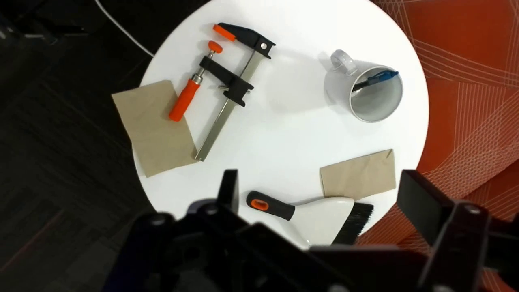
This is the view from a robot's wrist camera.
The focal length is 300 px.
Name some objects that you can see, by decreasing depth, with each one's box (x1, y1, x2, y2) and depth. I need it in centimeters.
white brush: [247, 191, 373, 245]; 66.0 cm
brown paper napkin: [320, 149, 396, 200]; 64.4 cm
brown paper napkin: [112, 80, 197, 177]; 55.5 cm
white mug: [325, 49, 403, 122]; 50.9 cm
blue pen: [352, 70, 399, 92]; 44.8 cm

